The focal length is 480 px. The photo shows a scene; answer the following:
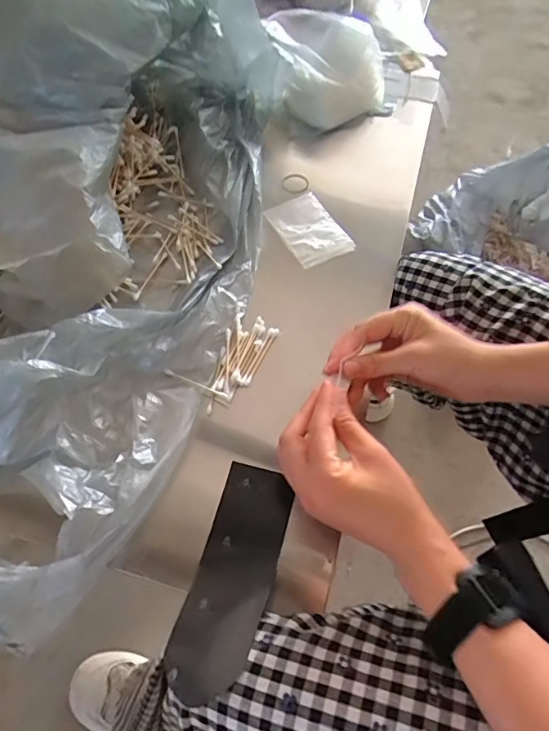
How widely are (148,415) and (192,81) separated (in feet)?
1.46

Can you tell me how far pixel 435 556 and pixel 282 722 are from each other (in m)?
0.14

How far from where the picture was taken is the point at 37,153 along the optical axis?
45.5 centimetres

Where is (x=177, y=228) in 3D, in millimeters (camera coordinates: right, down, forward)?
(-113, -159, 555)

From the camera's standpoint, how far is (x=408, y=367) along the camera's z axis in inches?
14.86

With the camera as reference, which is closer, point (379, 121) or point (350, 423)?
point (350, 423)

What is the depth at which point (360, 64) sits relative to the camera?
680 millimetres

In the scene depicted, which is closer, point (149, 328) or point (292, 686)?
point (292, 686)

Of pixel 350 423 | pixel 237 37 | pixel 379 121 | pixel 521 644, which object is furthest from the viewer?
pixel 379 121

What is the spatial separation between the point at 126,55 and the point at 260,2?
1.646 feet

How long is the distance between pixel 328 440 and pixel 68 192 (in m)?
0.34

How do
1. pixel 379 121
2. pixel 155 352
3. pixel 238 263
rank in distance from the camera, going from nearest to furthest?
pixel 155 352
pixel 238 263
pixel 379 121

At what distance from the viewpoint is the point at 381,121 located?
0.68 m

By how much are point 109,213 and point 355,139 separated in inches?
14.36

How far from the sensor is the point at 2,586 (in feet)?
1.12

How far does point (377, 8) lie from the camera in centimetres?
85.4

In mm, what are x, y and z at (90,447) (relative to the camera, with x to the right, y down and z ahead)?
(-161, 72, 417)

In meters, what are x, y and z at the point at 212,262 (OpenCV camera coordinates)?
(-0.067, -0.111, 0.513)

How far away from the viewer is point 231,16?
59.2 centimetres

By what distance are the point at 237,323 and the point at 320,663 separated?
0.31 m

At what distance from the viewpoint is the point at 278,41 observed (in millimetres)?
661

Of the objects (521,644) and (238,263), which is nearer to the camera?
(521,644)

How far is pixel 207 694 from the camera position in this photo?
316mm
